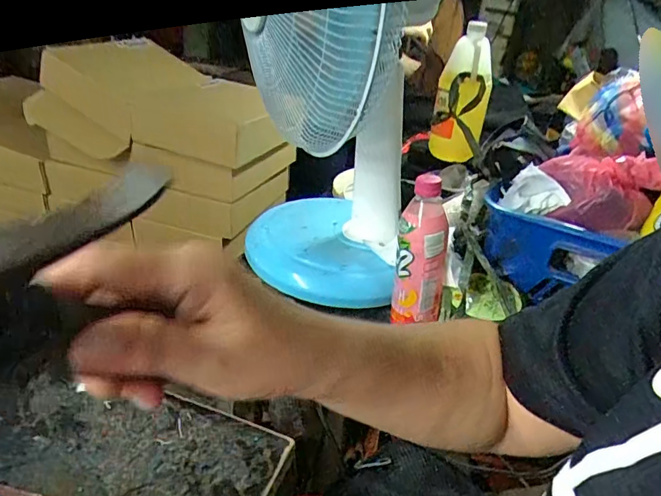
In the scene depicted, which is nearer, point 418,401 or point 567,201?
point 418,401

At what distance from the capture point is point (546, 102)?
60.26 inches

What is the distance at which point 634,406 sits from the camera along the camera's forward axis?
0.22 m

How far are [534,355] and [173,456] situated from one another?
25.7cm

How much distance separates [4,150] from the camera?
1040 millimetres

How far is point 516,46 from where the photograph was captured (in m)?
1.74

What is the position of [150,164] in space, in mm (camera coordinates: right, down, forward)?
(-321, -149, 875)

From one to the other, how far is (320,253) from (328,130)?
0.676ft

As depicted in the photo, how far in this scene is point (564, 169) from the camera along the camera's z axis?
630mm

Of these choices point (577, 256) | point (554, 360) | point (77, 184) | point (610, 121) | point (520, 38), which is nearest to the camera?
point (554, 360)

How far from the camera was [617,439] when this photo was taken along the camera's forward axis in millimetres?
218

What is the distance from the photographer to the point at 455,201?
2.494ft

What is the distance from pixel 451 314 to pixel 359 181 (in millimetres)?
243

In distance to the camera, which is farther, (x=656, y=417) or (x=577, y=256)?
(x=577, y=256)

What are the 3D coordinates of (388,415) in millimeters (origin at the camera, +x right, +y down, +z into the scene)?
(35, 100, 295)

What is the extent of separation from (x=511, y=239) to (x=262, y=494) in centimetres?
44.5

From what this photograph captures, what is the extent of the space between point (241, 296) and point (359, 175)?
538 millimetres

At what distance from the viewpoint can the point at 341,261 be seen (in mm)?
694

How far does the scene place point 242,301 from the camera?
20.0 centimetres

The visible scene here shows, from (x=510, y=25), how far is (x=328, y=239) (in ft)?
4.48

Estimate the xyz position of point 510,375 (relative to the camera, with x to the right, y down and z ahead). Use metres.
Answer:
(0.118, 0.083, 0.321)

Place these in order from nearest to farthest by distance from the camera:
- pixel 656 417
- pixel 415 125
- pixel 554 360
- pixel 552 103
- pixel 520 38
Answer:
pixel 656 417, pixel 554 360, pixel 415 125, pixel 552 103, pixel 520 38

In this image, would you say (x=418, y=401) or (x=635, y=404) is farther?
(x=418, y=401)
